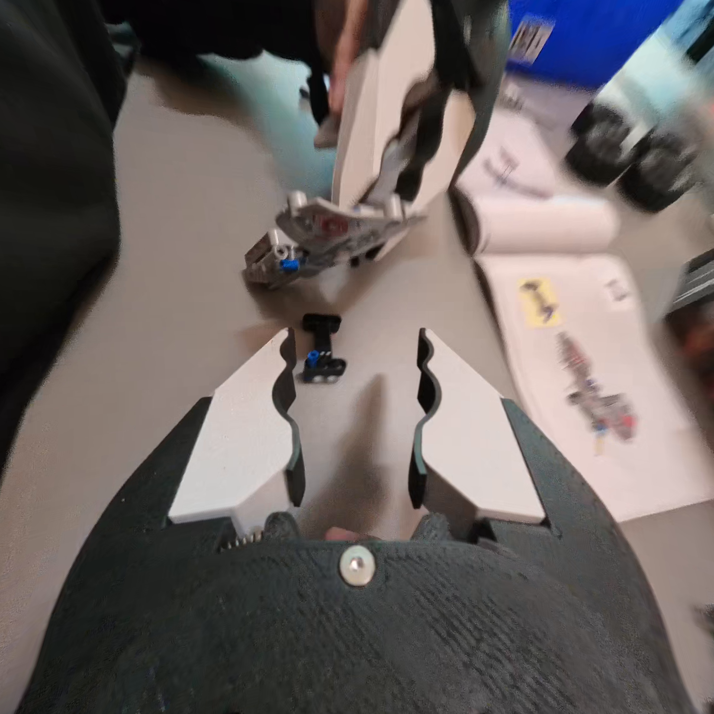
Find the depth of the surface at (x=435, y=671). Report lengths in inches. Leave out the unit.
1.6
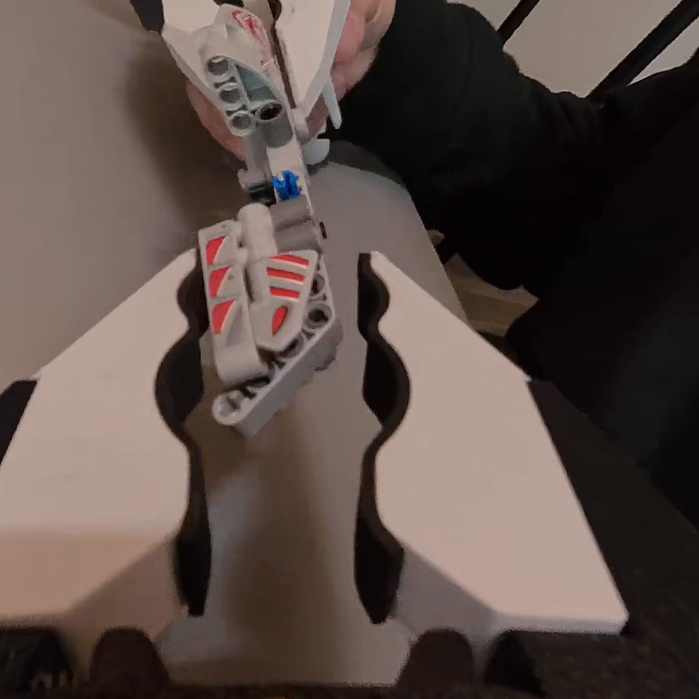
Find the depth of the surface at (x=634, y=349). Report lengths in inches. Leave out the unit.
11.0
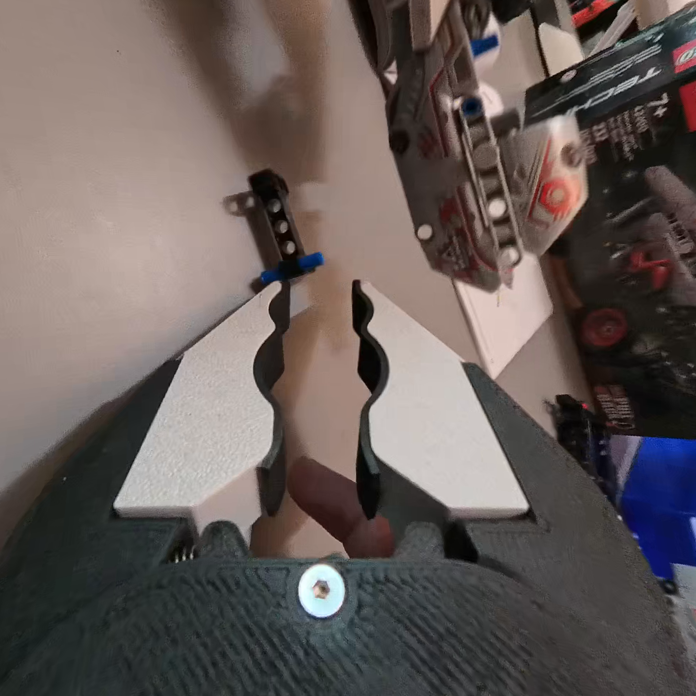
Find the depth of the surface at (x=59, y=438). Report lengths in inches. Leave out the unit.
3.9
